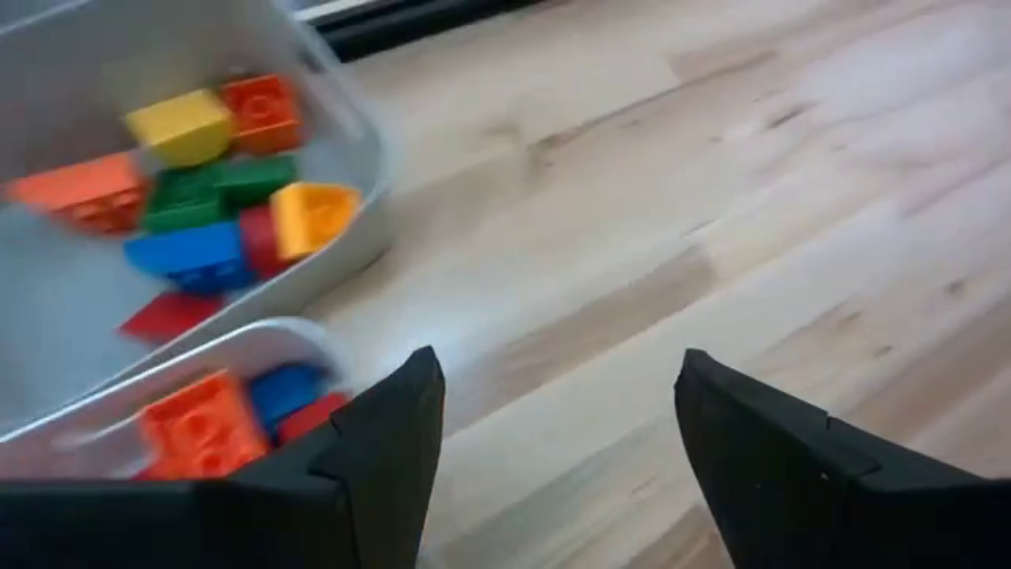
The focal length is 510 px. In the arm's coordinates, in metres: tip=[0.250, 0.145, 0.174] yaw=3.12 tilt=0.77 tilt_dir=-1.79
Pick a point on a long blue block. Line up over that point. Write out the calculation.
Long blue block: pixel (191, 255)
Where the gripper would land: (471, 454)
Gap right in the picture ~ -0.134 m
Gap up in the picture ~ 0.080 m
Picture right, in the arm's axes = (cos(yaw), sin(yaw)) = (cos(3.12), sin(3.12)) = (-1.000, 0.022)
Picture up, in the arm's axes = (-sin(yaw), cos(yaw)) = (-0.022, -1.000)
Move = gap right * picture right + gap up * picture up = -0.134 * (-1.000, 0.022) + 0.080 * (-0.022, -1.000) = (0.132, -0.083) m
Target = tip + move = (0.250, 0.145) + (0.132, -0.083) = (0.382, 0.062) m
Distance to move = sqrt(0.132**2 + (-0.083)**2) = 0.156 m
Lined up to begin with (within 0.02 m)? 0.156 >= 0.02, so no
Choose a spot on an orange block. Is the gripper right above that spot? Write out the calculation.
Orange block: pixel (198, 425)
Where the gripper would land: (471, 454)
Gap right in the picture ~ -0.108 m
Gap up in the picture ~ 0.003 m
Picture right, in the arm's axes = (cos(yaw), sin(yaw)) = (cos(3.12), sin(3.12)) = (-1.000, 0.022)
Picture up, in the arm's axes = (-sin(yaw), cos(yaw)) = (-0.022, -1.000)
Move = gap right * picture right + gap up * picture up = -0.108 * (-1.000, 0.022) + 0.003 * (-0.022, -1.000) = (0.108, -0.005) m
Target = tip + move = (0.250, 0.145) + (0.108, -0.005) = (0.358, 0.140) m
Distance to move = sqrt(0.108**2 + (-0.005)**2) = 0.108 m
Lined up (within 0.02 m)? 0.108 >= 0.02, so no
